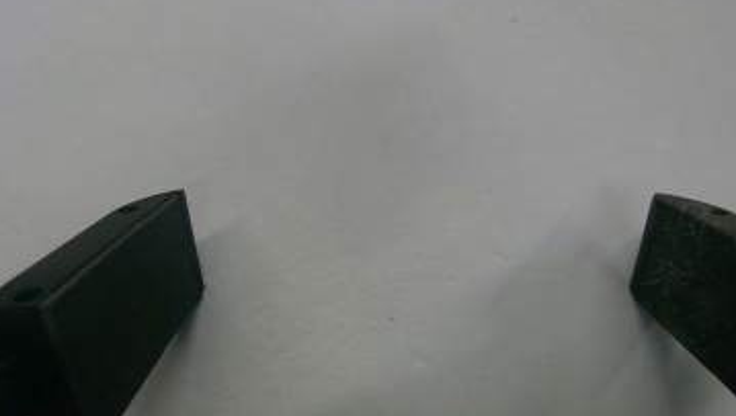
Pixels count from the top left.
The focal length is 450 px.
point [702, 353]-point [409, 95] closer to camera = point [702, 353]
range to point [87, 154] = 0.141 m
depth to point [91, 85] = 0.148 m
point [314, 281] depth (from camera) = 0.129 m
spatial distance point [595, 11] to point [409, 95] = 0.075 m
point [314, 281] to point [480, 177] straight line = 0.060 m
